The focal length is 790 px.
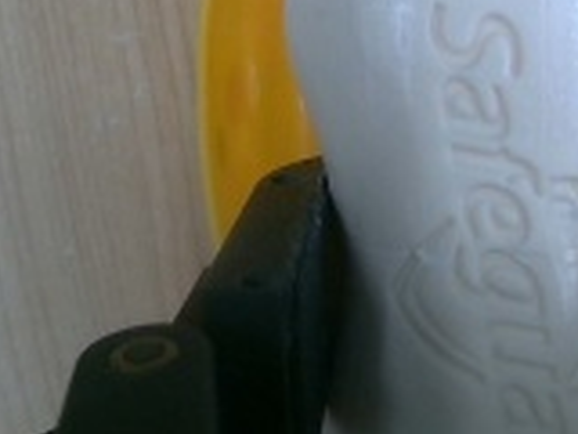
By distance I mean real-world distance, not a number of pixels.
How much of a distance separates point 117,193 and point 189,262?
2.0 cm

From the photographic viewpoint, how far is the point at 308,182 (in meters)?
0.094

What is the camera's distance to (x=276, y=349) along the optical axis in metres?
0.073

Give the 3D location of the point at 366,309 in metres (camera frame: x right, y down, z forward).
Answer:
(0.009, 0.010, 0.085)

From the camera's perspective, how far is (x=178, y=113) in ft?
0.546

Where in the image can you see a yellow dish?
[258, 19]

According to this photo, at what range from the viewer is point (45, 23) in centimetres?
16.7

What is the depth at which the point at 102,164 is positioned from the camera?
168 mm

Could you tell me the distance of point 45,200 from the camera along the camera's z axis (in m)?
0.170

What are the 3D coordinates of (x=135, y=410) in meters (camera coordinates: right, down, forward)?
(-0.012, 0.015, 0.066)

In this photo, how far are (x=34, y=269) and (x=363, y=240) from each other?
0.342 ft

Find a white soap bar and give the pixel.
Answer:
[503, 110]

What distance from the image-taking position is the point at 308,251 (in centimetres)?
8.0

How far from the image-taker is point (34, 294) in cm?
17.1

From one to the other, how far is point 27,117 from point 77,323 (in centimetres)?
4.3
